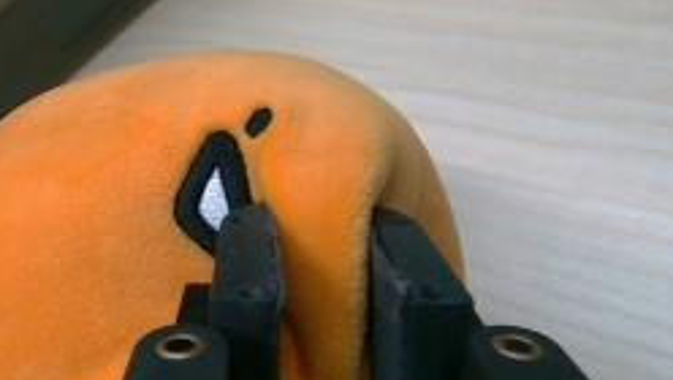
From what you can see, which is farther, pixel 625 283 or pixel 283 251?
pixel 625 283

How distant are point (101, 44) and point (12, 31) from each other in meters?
0.049

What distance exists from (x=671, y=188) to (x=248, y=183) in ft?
0.437

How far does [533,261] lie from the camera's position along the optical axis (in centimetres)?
17.7

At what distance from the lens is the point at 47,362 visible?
0.089 m

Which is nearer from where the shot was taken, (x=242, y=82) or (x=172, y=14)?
(x=242, y=82)

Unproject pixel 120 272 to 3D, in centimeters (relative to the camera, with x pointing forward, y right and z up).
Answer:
(9.4, -3.6, -1.4)

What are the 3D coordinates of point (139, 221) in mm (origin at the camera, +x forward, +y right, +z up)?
(98, -34, -5)

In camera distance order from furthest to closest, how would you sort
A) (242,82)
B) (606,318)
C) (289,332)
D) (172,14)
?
(172,14)
(606,318)
(242,82)
(289,332)

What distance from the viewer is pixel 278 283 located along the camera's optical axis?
7.6 centimetres

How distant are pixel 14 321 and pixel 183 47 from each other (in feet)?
0.717

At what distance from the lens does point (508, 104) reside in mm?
211

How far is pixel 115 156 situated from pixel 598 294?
0.431 ft

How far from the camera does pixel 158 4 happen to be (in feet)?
1.044

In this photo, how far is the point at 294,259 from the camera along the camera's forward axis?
92 mm

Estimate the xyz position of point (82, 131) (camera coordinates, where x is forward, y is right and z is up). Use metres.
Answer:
(0.116, -0.052, 0.012)

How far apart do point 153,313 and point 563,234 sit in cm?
12.9

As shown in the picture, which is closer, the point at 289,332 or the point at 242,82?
the point at 289,332

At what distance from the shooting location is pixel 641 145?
0.188 metres

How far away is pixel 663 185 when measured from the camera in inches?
7.06

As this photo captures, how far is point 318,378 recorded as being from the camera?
3.41 inches

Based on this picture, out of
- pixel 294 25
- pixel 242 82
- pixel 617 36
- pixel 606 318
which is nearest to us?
pixel 242 82
